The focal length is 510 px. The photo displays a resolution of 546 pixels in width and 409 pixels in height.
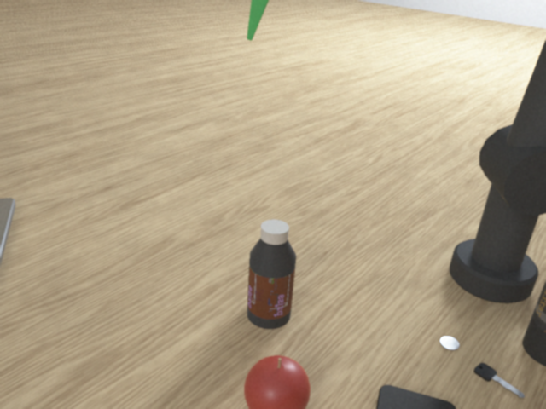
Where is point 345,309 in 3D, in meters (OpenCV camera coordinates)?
(0.087, 0.128, 0.619)

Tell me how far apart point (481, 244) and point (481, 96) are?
0.987m

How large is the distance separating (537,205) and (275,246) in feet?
1.008

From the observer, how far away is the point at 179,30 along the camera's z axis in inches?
83.86

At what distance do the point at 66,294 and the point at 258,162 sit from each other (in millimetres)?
475

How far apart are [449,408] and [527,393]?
0.097 meters

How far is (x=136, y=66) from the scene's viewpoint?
1.576 metres

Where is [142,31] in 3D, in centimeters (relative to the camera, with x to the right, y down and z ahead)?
(-52.3, -69.4, 205.2)

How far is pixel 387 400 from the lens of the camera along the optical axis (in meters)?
0.492

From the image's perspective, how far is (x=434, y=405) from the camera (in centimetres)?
49.0

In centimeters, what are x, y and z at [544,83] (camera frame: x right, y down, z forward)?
(29.1, -13.0, 54.6)

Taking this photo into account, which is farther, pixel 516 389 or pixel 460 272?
pixel 460 272

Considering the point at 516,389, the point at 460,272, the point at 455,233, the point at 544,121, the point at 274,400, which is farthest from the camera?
the point at 455,233

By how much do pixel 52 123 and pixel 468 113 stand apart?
3.361 feet

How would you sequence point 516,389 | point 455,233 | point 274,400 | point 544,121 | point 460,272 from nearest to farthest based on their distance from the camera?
point 274,400 → point 516,389 → point 544,121 → point 460,272 → point 455,233

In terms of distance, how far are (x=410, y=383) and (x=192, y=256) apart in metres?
0.327

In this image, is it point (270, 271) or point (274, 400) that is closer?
point (274, 400)

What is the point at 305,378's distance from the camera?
46.1 cm

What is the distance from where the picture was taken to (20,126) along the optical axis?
3.540 feet

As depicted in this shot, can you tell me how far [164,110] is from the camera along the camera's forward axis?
1225mm

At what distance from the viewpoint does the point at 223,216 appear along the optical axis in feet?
2.625

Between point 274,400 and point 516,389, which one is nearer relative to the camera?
point 274,400

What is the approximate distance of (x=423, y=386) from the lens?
20.50 inches
